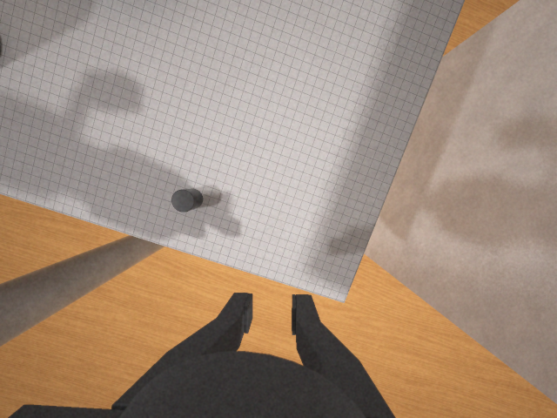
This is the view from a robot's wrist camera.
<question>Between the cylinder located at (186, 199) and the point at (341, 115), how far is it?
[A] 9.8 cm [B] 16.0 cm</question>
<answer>B</answer>
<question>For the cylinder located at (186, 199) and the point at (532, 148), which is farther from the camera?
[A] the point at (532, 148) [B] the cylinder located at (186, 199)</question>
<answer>A</answer>
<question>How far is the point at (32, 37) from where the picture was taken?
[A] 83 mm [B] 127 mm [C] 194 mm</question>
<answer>C</answer>
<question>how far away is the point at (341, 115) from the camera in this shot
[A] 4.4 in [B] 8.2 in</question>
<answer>B</answer>
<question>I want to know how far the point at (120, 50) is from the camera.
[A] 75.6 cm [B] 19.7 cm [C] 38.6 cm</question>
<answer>B</answer>
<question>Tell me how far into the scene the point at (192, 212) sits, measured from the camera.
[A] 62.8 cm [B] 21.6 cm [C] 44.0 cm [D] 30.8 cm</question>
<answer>B</answer>
